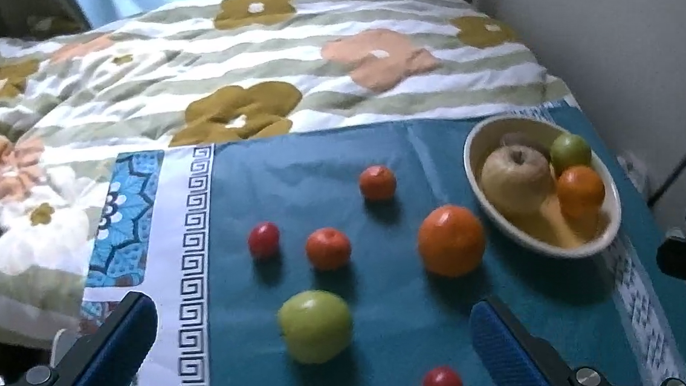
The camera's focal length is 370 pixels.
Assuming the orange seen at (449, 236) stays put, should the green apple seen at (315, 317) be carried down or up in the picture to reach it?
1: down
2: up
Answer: 2
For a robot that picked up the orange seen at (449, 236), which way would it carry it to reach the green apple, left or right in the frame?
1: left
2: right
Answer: 1
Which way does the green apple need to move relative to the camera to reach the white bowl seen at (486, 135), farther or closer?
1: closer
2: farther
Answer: 2
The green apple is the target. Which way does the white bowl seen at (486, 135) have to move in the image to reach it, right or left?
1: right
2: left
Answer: 2
